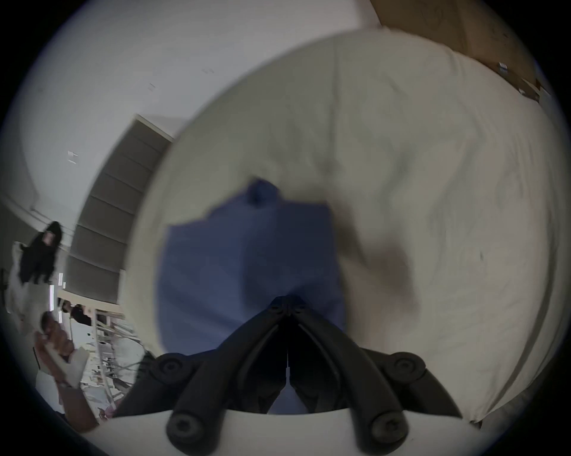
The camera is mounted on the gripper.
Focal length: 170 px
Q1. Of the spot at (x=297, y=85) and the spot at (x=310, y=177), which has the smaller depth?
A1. The spot at (x=310, y=177).

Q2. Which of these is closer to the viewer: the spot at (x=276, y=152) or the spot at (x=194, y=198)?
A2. The spot at (x=276, y=152).

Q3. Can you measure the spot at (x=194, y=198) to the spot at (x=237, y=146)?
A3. 9.8 centimetres.

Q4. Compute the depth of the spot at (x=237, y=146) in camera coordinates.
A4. 21.0 centimetres.

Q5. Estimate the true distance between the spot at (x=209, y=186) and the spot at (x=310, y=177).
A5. 14.6 centimetres.

